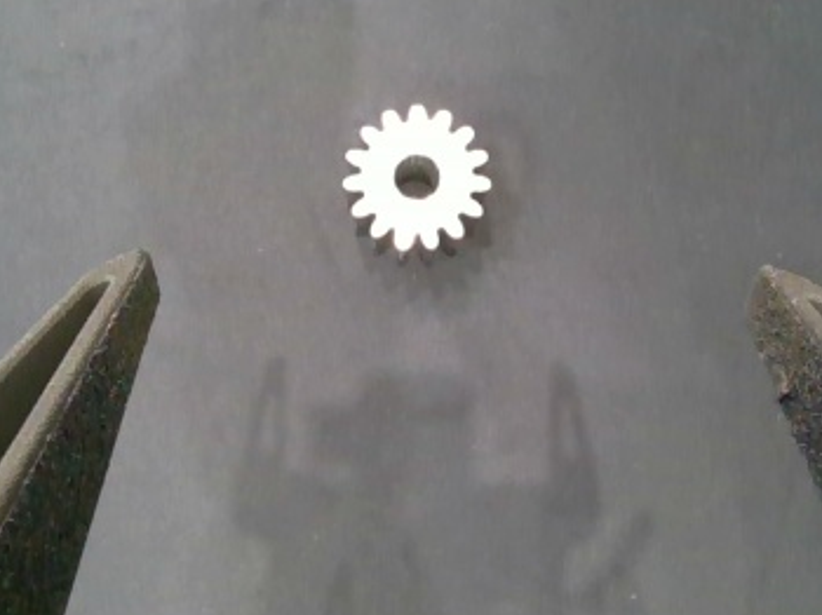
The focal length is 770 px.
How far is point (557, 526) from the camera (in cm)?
28.3
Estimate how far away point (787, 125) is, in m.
0.294
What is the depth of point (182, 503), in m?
0.282
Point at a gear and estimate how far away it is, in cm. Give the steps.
Pixel: (419, 181)
Endpoints: (375, 238), (452, 129)
Size in pixels = √((452 - 375)² + (238 - 129)²) = 133 px
Physical size ≈ 4.6 cm
Distance = focal length · physical size / size in pixels = 770 · 4.6 / 133 = 26.6 cm
